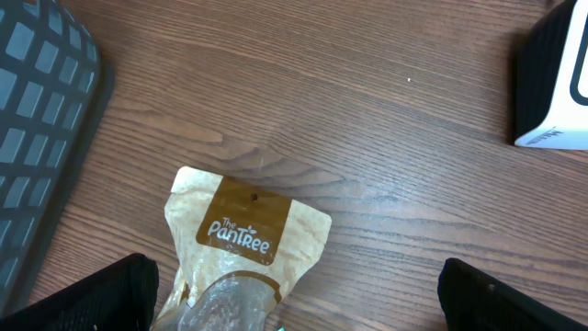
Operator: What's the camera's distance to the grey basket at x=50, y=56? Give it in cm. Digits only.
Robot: 22.4
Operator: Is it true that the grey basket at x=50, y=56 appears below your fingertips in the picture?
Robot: no
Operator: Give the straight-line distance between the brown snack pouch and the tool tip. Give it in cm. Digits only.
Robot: 16.3
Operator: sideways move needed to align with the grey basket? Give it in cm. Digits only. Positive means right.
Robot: -18.5
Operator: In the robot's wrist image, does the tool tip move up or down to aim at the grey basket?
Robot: up
